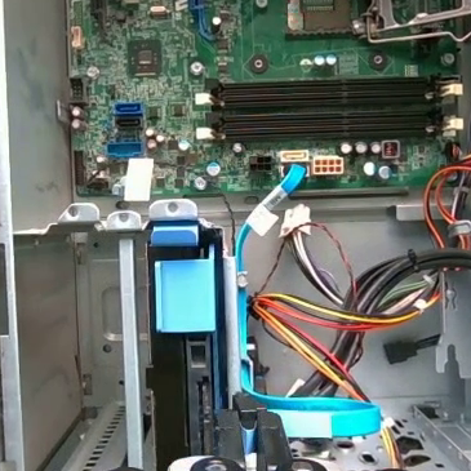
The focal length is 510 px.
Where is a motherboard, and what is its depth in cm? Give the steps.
Position in the image: (239, 52)
Opposite edges: (70, 58), (457, 58)
Apparent size = 457 - 70 = 387 px
Physical size: about 24.5 cm
Distance = focal length * physical size / apparent size = 510 * 24.5 / 387 = 32.3 cm
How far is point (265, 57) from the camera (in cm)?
32.1
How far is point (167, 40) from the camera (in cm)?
32.3
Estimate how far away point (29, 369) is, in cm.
24.5
